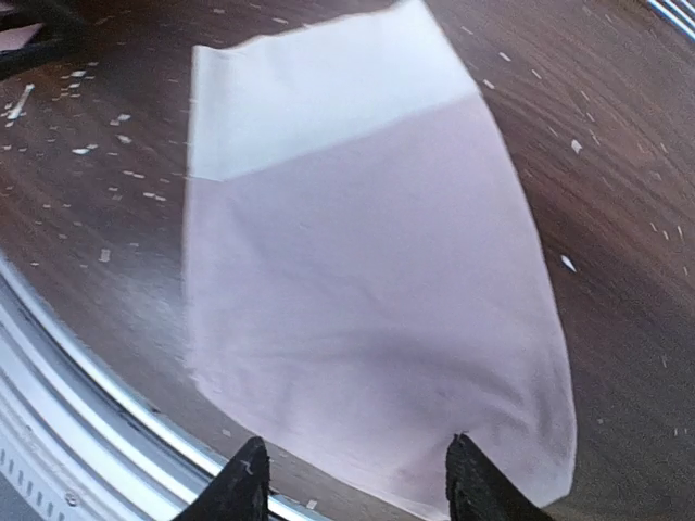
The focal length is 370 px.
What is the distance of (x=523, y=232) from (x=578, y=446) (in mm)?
126

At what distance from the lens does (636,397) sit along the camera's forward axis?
0.16 metres

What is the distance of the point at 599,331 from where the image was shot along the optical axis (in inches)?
6.62

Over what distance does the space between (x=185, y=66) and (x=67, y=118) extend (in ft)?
0.31

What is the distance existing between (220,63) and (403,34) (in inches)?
4.23

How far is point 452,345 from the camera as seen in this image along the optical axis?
169 mm

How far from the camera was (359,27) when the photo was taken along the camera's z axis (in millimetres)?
186

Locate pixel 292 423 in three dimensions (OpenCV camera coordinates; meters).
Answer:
(-0.029, 0.081, 0.167)

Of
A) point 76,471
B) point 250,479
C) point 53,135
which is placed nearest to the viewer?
point 250,479

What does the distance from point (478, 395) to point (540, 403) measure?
0.120 feet

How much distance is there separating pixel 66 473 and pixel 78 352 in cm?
8.5

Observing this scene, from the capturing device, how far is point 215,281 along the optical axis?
174 mm

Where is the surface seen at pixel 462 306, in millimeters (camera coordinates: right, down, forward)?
(53, 23, 171)

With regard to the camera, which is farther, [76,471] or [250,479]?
[76,471]

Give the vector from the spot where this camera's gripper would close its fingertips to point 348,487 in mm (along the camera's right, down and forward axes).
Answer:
(-4, 63, 71)

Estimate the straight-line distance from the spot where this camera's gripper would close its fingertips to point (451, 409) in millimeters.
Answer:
90

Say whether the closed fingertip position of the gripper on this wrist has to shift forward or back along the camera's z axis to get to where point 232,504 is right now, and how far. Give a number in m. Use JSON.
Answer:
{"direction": "back", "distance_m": 0.029}

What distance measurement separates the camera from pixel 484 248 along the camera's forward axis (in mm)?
174

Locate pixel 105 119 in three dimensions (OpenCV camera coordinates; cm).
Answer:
(-15.4, -8.6, 18.4)

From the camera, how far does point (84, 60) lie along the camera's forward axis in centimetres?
19.0

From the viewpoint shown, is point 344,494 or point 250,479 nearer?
point 250,479

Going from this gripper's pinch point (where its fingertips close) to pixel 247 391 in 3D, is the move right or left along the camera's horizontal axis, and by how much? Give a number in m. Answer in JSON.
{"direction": "left", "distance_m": 0.054}

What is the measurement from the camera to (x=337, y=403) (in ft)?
0.55

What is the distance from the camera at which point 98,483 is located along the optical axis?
16.3 centimetres

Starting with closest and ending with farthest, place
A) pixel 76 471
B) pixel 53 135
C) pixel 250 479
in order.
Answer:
1. pixel 250 479
2. pixel 76 471
3. pixel 53 135

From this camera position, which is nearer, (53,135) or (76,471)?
(76,471)

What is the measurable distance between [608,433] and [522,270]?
116 mm
